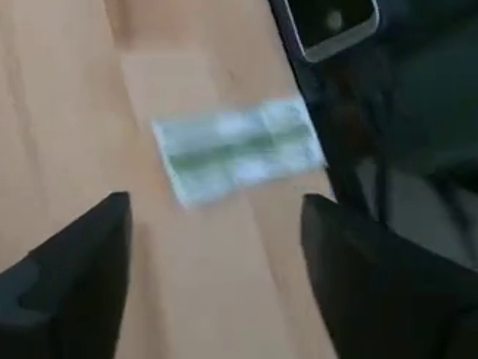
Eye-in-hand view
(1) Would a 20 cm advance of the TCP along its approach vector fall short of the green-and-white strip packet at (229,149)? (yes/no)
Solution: no
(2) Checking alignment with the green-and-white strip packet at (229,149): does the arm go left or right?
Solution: right
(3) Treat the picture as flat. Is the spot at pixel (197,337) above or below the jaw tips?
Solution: below
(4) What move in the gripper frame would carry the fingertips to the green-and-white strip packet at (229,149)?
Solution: right: 1.2 cm, down: 2.1 cm and forward: 9.8 cm
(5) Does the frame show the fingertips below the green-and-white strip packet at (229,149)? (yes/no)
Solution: yes
